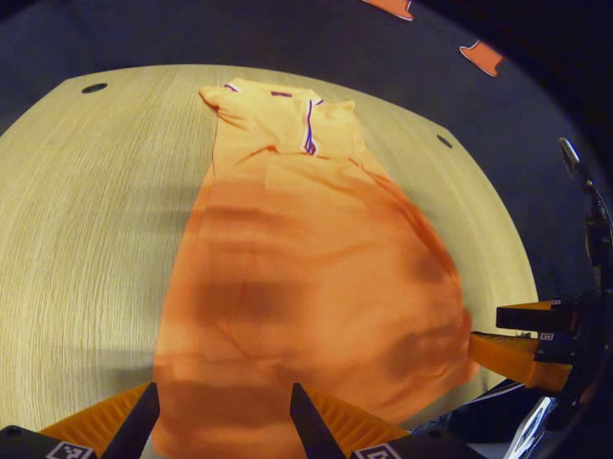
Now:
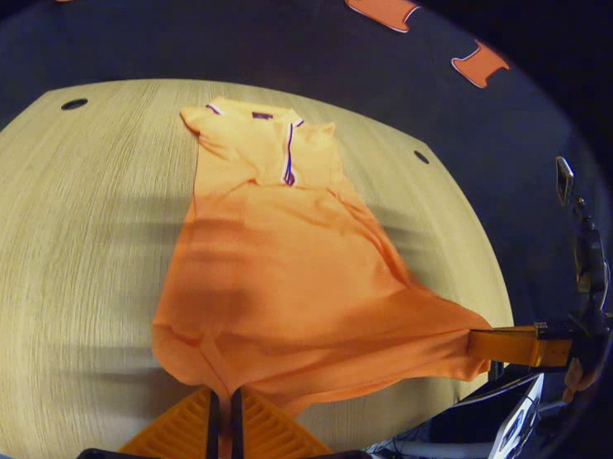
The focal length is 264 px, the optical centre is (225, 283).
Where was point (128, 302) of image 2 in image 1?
[140, 260]
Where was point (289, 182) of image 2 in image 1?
[310, 151]
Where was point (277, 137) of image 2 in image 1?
[296, 111]
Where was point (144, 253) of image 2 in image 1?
[160, 215]
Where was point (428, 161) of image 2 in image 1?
[451, 145]
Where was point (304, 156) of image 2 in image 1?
[324, 129]
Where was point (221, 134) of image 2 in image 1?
[240, 107]
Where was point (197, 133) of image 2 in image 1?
[216, 107]
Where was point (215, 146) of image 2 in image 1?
[234, 117]
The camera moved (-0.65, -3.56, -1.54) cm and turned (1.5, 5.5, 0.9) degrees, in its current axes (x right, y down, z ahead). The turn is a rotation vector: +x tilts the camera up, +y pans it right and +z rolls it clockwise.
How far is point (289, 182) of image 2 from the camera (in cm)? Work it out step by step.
Match in image 1: (310, 151)
Lens distortion: too large to triangulate
Depth by eye ≈ 32.0 cm
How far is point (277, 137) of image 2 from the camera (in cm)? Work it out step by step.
Match in image 1: (296, 111)
Lens distortion: too large to triangulate
Depth by eye ≈ 35.5 cm
